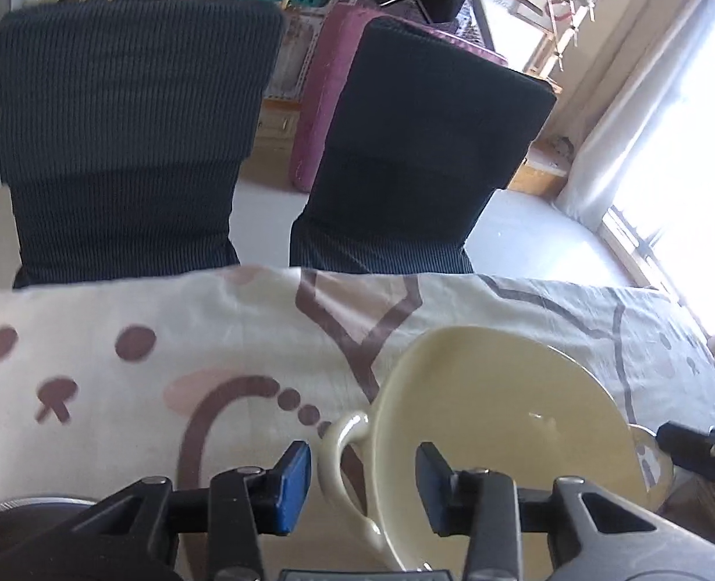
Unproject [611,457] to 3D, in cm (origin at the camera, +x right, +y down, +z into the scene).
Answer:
(12.2, 7.6, 17.1)

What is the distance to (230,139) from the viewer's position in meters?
0.593

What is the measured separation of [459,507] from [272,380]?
161mm

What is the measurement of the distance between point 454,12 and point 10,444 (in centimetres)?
180.8

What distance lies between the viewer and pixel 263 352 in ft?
0.791

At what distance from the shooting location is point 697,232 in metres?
2.003

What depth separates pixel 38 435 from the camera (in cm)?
16.5

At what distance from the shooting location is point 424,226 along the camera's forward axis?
2.972ft

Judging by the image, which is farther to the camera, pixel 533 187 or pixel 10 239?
pixel 533 187

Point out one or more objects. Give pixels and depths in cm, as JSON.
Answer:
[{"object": "tablecloth", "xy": [133, 369], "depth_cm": 20.8}, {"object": "cream two-handled bowl", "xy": [505, 427], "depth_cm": 17.1}]

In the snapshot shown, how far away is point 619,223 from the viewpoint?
8.057 feet

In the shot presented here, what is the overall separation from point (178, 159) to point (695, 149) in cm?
276.0

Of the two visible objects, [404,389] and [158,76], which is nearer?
[404,389]

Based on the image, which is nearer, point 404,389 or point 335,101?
point 404,389

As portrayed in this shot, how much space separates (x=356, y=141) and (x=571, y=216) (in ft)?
7.204

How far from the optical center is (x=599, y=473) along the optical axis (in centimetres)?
17.0

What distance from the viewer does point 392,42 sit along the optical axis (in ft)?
1.962

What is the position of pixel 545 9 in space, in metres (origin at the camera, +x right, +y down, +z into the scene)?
(0.815, -1.300, 1.519)
